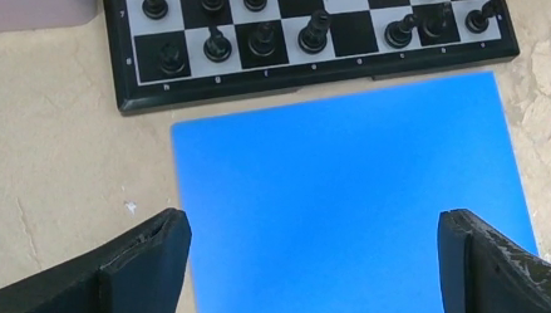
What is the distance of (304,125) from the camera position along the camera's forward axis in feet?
1.178

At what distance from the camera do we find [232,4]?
358 mm

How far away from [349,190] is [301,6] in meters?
0.127

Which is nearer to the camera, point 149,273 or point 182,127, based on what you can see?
point 149,273

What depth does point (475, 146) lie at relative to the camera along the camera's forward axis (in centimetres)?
36.0

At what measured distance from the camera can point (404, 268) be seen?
1.138ft

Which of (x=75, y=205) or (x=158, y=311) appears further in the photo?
(x=75, y=205)

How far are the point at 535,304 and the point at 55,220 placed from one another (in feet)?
1.022

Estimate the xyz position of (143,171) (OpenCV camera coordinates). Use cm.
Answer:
(-8.1, 0.9, 35.1)

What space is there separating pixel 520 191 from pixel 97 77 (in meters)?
0.291

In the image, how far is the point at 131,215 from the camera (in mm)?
346

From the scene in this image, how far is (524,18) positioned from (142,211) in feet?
1.028

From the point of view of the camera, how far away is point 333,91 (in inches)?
14.50

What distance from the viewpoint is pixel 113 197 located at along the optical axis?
1.138 feet

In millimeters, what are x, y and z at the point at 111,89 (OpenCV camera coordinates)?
(-103, -43, 358)

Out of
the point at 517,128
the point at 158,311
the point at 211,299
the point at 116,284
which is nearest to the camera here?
the point at 116,284

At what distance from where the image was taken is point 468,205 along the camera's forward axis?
1.162 ft

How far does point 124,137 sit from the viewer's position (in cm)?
35.4

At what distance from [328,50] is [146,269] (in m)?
0.264

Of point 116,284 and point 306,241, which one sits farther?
point 306,241

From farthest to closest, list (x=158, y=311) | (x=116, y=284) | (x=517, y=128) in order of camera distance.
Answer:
1. (x=517, y=128)
2. (x=158, y=311)
3. (x=116, y=284)

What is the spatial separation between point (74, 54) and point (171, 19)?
2.57 inches

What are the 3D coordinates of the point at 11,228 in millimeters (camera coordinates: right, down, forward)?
(-152, 41, 339)
